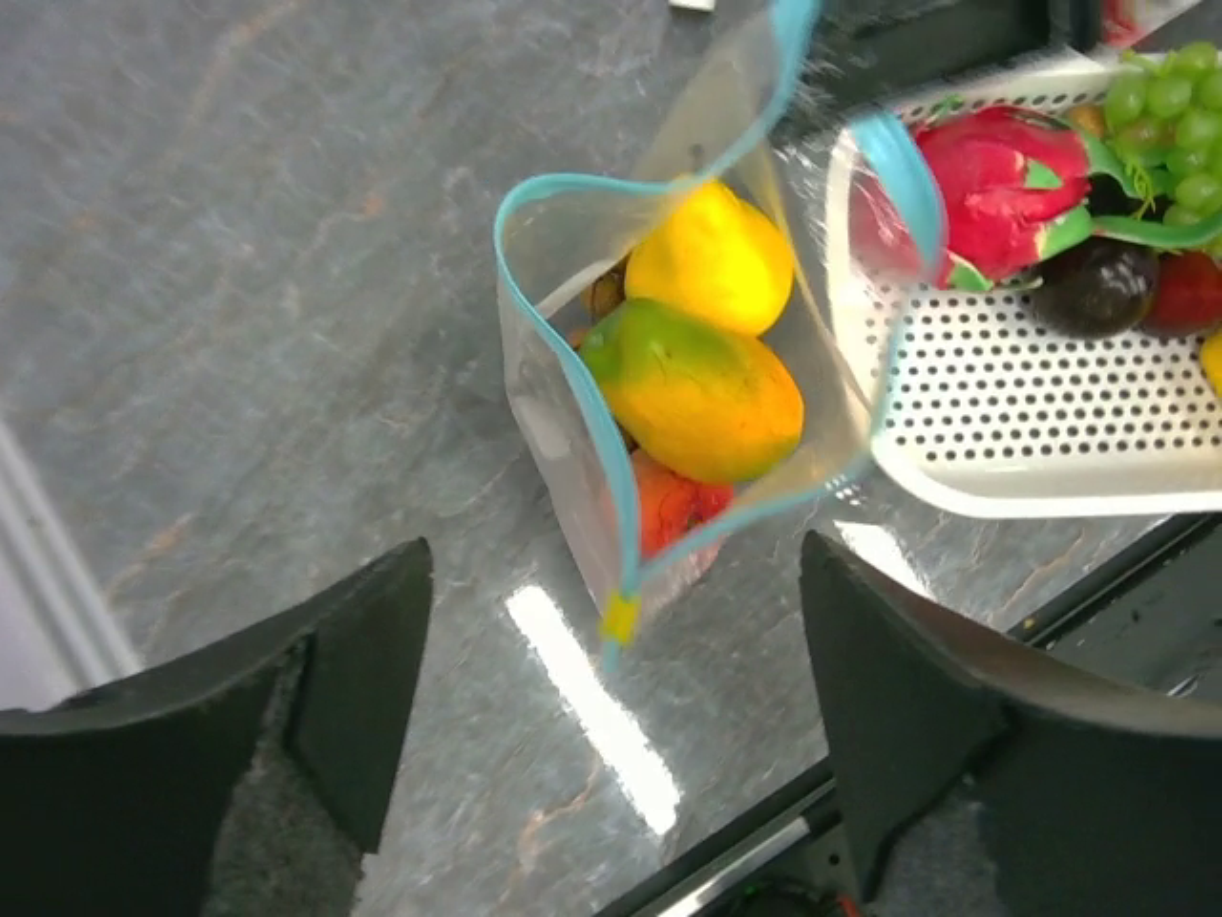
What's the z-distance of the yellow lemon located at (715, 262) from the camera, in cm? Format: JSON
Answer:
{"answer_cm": 31.4}
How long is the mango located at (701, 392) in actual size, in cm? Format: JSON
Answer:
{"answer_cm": 8.8}
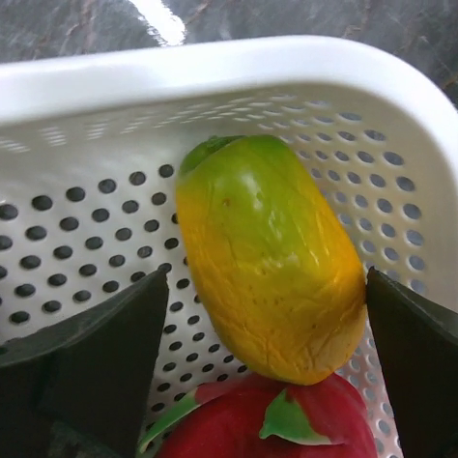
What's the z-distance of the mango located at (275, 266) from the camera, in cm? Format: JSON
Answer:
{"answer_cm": 12.3}
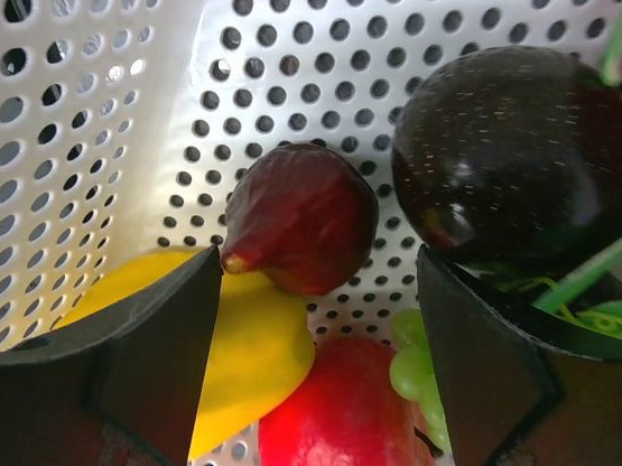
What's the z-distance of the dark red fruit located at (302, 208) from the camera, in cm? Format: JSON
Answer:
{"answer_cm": 13.0}
